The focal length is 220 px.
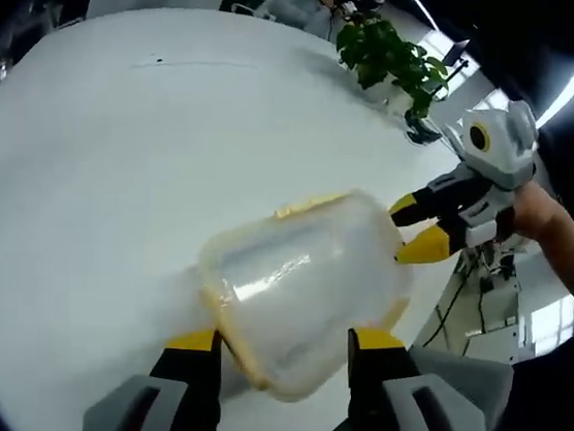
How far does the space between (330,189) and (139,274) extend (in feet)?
0.80

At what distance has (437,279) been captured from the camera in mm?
330

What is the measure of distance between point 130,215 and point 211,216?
7.8 centimetres

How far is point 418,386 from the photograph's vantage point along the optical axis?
0.145 feet

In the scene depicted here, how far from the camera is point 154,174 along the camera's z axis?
0.612ft

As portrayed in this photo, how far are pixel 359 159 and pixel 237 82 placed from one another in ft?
0.83

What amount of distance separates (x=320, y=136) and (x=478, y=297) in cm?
344.6

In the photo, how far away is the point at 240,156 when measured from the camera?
24.4 cm

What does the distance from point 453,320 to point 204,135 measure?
2532mm

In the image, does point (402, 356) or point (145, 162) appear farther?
point (145, 162)

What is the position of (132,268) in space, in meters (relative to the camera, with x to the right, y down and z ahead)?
(-0.127, 0.041, 0.142)

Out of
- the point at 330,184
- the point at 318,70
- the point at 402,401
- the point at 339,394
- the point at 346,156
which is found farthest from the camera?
the point at 318,70

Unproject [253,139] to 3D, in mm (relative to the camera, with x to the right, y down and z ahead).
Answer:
(-44, -99, 268)

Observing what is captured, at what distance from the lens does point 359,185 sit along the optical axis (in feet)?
1.07

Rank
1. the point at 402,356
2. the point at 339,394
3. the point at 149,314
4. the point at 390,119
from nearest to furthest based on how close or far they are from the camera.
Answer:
the point at 402,356 → the point at 149,314 → the point at 339,394 → the point at 390,119

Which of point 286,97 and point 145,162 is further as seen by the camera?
point 286,97

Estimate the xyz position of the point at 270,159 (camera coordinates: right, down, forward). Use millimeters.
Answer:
(-20, -69, 264)

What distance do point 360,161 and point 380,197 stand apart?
2.92 inches

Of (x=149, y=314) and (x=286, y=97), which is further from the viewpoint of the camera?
(x=286, y=97)

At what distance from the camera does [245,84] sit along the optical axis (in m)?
0.32

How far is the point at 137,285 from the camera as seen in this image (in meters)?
0.14

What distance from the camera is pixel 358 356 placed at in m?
0.07

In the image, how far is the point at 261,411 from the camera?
5.11 inches
